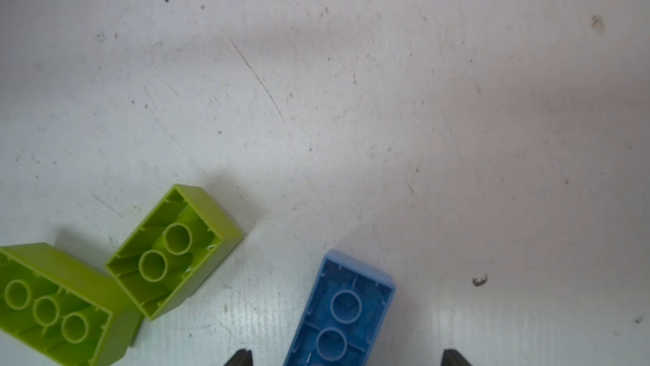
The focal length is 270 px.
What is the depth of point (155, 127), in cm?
13.8
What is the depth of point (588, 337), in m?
0.123
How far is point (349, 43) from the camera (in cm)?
13.1
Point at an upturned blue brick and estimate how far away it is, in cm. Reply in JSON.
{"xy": [332, 344], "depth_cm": 11.3}
